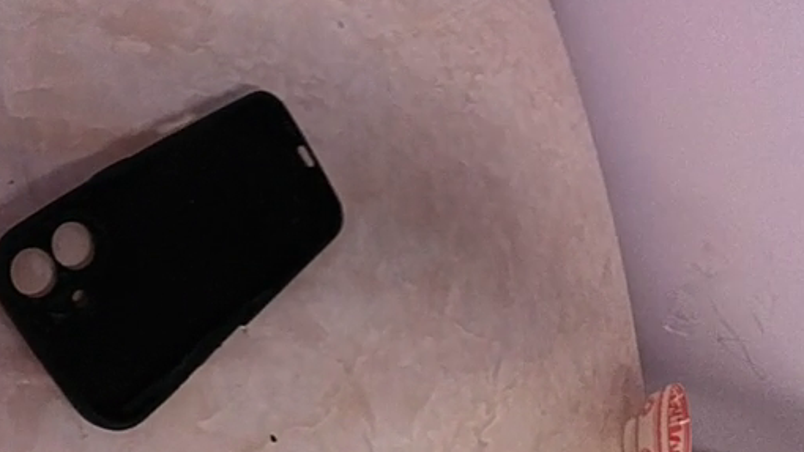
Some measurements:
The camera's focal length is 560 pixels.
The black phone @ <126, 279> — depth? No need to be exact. 19 centimeters
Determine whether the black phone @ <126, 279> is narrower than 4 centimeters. no
